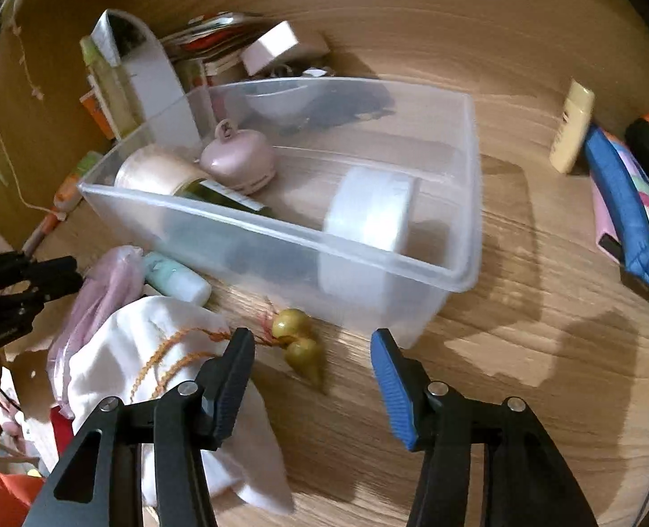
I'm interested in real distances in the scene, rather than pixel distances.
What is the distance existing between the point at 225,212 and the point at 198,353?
5.5cm

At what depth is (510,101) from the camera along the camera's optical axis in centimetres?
21.8

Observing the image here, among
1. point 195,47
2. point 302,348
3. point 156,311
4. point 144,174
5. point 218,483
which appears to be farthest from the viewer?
point 195,47

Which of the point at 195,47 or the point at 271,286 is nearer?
the point at 271,286

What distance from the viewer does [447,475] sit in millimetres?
43

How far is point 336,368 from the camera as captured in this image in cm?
13.2

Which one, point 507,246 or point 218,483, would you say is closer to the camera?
point 218,483

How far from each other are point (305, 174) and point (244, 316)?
5.23 inches

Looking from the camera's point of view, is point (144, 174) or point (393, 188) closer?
point (393, 188)

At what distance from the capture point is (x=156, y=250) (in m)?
0.185

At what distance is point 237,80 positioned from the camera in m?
0.254

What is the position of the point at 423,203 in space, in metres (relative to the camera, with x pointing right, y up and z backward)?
(0.073, 0.044, -0.193)

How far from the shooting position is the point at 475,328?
0.440 ft

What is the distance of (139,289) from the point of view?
5.60 inches

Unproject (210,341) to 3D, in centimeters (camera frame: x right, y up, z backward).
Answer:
(-4.7, -3.2, -10.5)

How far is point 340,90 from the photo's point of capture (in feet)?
0.606

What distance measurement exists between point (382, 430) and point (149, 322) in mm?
115

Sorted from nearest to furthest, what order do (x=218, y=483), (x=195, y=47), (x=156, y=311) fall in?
1. (x=218, y=483)
2. (x=156, y=311)
3. (x=195, y=47)

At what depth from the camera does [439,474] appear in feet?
0.144

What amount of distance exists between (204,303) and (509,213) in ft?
0.745

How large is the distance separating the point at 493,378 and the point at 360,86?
0.685ft

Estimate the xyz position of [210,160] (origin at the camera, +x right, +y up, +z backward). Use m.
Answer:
(-0.085, 0.078, -0.186)

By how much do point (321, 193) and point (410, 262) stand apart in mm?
146
